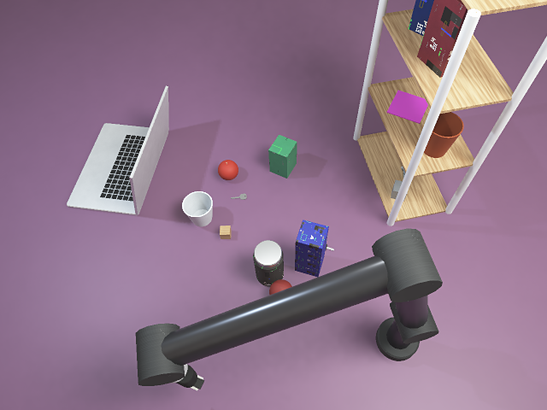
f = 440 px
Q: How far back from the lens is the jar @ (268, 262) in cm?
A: 114.3 cm
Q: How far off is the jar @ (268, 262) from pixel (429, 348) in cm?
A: 48.1 cm
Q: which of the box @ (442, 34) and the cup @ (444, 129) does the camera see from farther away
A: the cup
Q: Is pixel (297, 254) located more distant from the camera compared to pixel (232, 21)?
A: no
